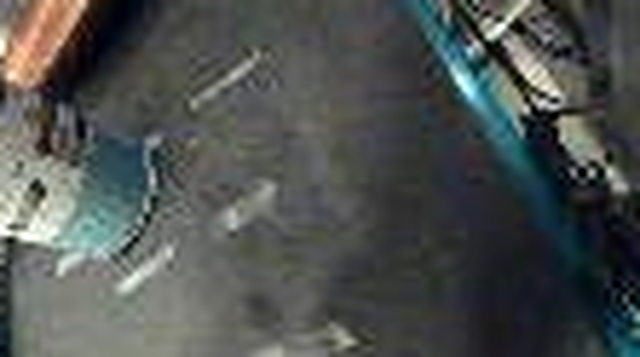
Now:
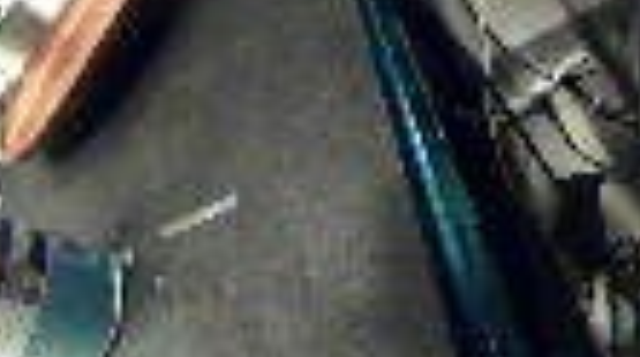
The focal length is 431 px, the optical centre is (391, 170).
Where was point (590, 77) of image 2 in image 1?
[538, 21]
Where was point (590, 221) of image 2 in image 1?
[552, 150]
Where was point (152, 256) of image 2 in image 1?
[181, 129]
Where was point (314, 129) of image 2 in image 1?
out of view
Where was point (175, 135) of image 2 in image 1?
[188, 38]
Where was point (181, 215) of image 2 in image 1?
[206, 89]
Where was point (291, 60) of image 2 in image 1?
out of view
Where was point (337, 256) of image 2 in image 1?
[355, 66]
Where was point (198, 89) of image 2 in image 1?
[205, 0]
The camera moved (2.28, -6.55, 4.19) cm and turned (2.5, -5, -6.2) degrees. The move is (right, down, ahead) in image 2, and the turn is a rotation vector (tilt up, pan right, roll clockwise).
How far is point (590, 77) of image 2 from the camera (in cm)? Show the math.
Match in image 1: (538, 21)
Lens distortion: too large to triangulate
Depth by eye ≈ 96.3 cm
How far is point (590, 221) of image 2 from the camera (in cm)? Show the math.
Match in image 1: (552, 150)
Lens distortion: too large to triangulate
Depth by eye ≈ 81.4 cm
